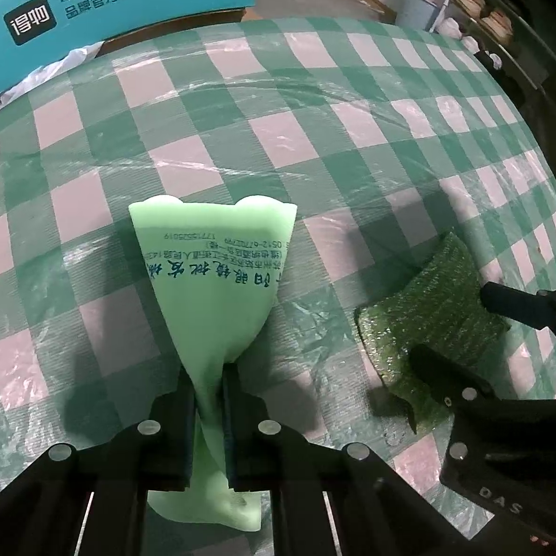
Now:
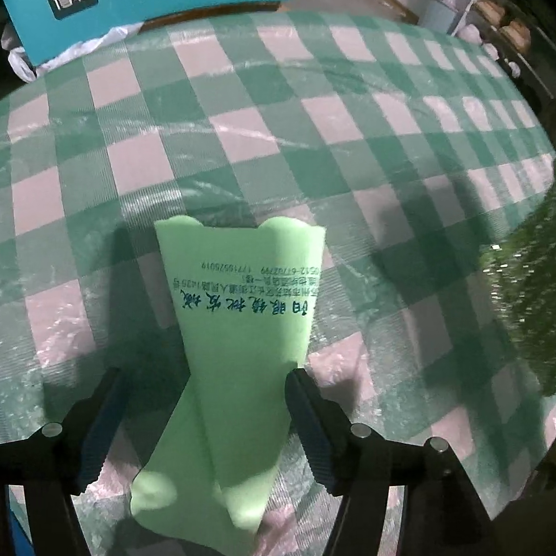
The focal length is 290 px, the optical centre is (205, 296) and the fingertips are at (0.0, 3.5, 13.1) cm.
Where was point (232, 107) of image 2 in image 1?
[173, 138]
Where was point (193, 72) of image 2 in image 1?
[135, 102]
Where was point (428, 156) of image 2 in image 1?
[395, 168]
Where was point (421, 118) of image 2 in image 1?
[387, 126]
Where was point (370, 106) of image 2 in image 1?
[328, 118]
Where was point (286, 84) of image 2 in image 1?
[234, 104]
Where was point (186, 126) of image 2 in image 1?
[125, 164]
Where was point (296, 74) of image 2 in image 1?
[244, 92]
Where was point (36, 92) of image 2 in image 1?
out of view
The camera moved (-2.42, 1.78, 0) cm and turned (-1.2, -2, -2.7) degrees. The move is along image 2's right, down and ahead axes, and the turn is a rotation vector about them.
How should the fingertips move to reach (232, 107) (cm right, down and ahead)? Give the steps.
Same point in image 1: (173, 138)
Lens distortion: too large to triangulate
Depth ≈ 14.1 cm
Right of the camera ≈ 1.6 cm
Down from the camera ≈ -10.9 cm
From the fingertips = (right, down, depth) - fingertips = (1.6, -10.9, 14.1) - (0.0, 3.5, 13.1) = (1.6, -14.4, 1.0) cm
If I closed now, would that point be between the fingertips? no
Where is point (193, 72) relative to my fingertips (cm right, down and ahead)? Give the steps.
Same point in image 1: (135, 102)
Lens distortion: too large to triangulate
Depth ≈ 14.1 cm
Right of the camera ≈ -0.7 cm
Down from the camera ≈ -14.0 cm
From the fingertips = (right, down, depth) - fingertips = (-0.7, -14.0, 14.1) - (0.0, 3.5, 13.1) = (-0.7, -17.5, 1.0) cm
If I closed now, would that point be between the fingertips? no
